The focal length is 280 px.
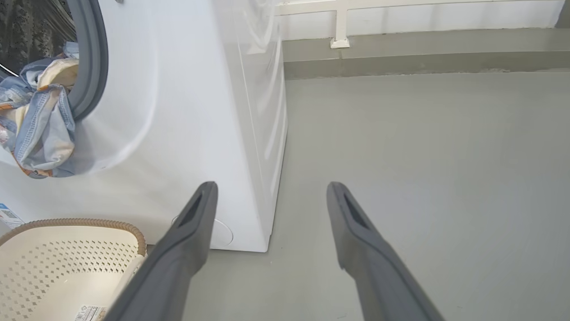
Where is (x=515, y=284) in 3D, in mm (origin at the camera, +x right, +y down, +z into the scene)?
(330, 177, 419)

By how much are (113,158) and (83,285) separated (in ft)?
0.925

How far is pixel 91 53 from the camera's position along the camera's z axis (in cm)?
26.6

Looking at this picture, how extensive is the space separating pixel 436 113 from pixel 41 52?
0.910 meters

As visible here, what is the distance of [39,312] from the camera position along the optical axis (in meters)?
0.439

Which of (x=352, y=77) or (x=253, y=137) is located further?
(x=352, y=77)

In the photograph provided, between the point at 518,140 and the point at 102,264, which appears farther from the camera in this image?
the point at 518,140

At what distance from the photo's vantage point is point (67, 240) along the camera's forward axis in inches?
17.18

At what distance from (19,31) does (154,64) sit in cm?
47.4

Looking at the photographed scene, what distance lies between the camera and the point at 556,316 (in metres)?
0.380

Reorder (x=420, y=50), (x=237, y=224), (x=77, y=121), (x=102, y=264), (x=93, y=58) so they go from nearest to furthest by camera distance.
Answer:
(x=93, y=58), (x=77, y=121), (x=237, y=224), (x=102, y=264), (x=420, y=50)

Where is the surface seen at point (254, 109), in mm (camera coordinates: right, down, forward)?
(-39, -65, 355)

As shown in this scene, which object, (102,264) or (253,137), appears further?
(102,264)

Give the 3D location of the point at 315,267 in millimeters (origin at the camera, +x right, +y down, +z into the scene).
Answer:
(49, 172, 463)

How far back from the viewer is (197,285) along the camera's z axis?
1.485ft

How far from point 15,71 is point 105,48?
0.266 m

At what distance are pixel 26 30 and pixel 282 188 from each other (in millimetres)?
614

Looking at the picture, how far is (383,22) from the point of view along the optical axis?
3.140 ft

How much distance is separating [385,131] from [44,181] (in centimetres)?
69.1

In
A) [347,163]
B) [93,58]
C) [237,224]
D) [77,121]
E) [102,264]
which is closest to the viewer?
[93,58]

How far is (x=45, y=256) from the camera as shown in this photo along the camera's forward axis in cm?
44.5

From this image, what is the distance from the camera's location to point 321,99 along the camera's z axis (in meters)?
0.815

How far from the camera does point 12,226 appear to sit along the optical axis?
51.7 centimetres
